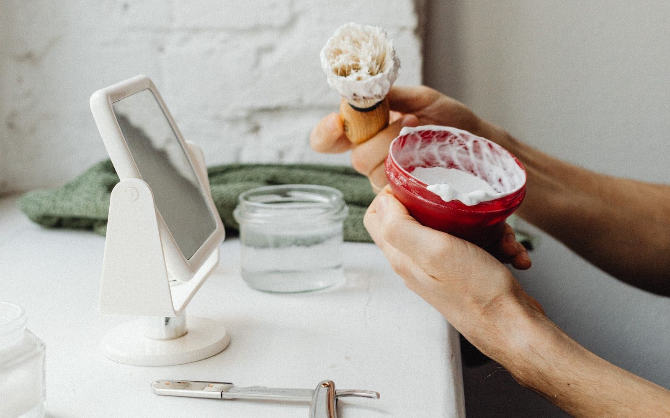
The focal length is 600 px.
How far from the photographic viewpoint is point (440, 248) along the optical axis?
0.49m

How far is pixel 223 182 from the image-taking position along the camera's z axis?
0.97 metres

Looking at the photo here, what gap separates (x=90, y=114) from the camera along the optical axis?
1.13 m

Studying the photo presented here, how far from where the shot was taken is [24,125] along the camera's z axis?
1.14m

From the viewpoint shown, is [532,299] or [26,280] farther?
[26,280]

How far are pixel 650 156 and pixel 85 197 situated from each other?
97 centimetres

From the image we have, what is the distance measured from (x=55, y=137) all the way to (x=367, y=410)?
97 centimetres

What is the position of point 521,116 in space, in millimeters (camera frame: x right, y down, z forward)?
(350, -173, 1120)

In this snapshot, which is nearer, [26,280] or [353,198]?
[26,280]

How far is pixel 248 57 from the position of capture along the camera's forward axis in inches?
42.7

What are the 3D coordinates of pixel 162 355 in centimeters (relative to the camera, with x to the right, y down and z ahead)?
(-14, 12, 49)

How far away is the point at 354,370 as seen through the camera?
1.60 feet

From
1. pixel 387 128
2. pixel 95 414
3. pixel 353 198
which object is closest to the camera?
pixel 95 414

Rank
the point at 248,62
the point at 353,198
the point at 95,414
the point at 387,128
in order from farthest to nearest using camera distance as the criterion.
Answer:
the point at 248,62, the point at 353,198, the point at 387,128, the point at 95,414

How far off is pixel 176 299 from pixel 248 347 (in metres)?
0.08

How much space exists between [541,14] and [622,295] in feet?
1.83

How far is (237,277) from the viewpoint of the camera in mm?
712

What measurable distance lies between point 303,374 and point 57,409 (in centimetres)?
18

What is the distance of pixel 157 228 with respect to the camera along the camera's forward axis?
456mm

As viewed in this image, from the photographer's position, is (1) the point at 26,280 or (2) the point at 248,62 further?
(2) the point at 248,62

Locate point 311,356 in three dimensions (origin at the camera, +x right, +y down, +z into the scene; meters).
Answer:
(-0.02, 0.13, 0.51)

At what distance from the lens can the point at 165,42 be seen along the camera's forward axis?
1105 mm

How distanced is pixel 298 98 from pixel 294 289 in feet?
1.70
